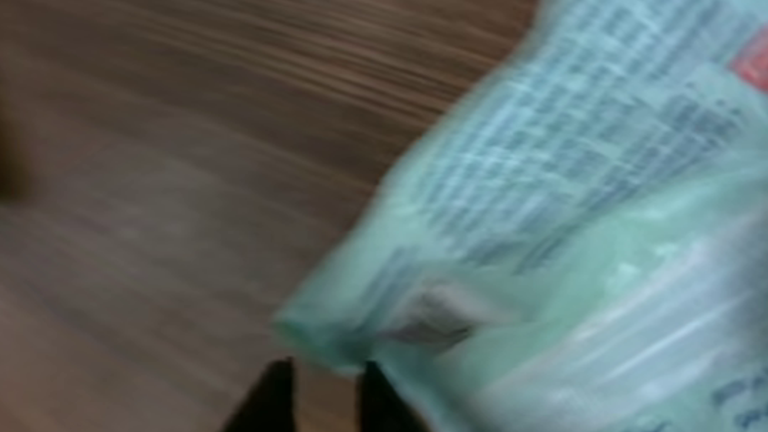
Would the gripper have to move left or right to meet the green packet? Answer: Right.
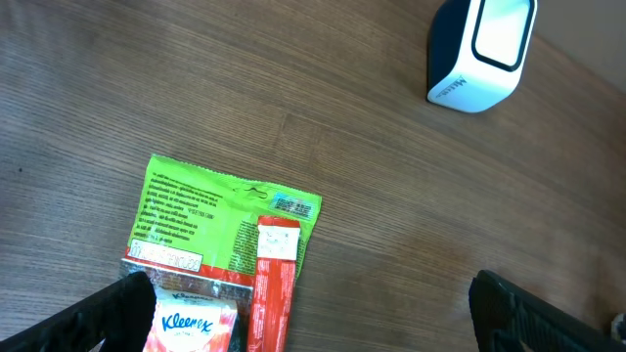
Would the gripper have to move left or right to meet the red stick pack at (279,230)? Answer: Left.
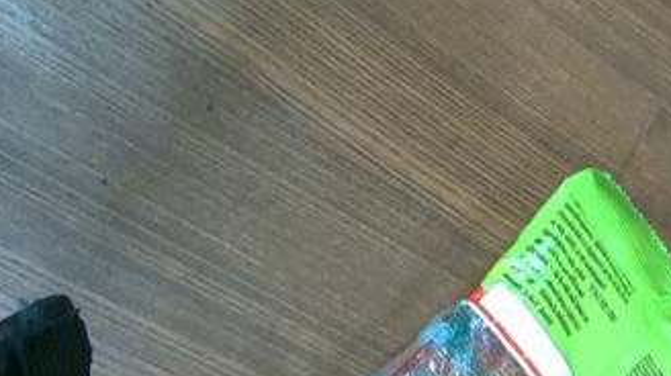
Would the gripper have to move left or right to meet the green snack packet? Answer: Right.
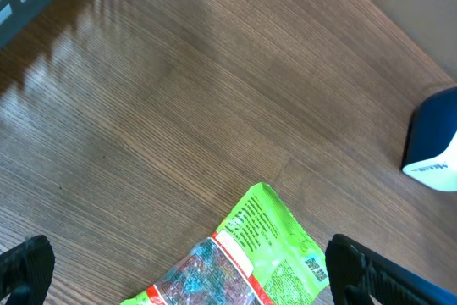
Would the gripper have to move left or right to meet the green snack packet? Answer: Right.
